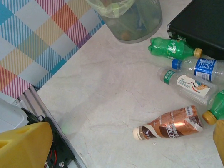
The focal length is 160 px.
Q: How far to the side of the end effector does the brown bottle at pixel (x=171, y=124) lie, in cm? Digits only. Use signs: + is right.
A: +9.0
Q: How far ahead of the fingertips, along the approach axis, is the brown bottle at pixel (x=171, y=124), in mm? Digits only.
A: 202
